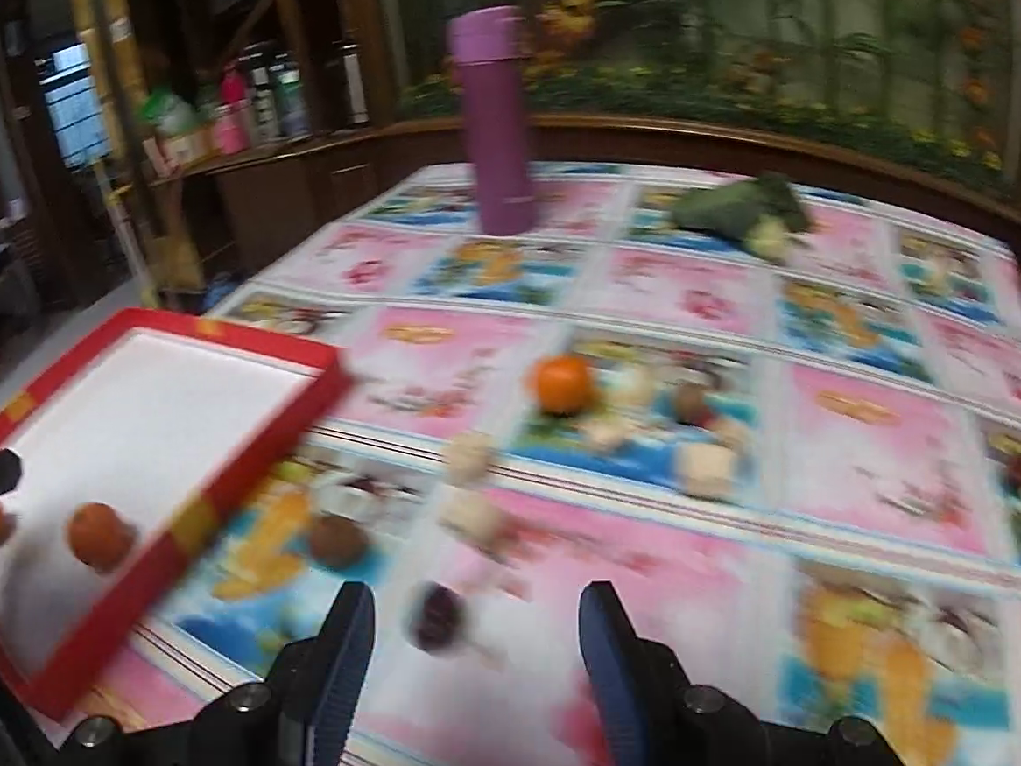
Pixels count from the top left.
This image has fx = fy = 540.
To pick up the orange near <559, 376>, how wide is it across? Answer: Somewhere near 0.030 m.
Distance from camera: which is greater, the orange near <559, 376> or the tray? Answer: The tray is further away.
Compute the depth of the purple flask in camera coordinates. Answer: The depth is 0.350 m.
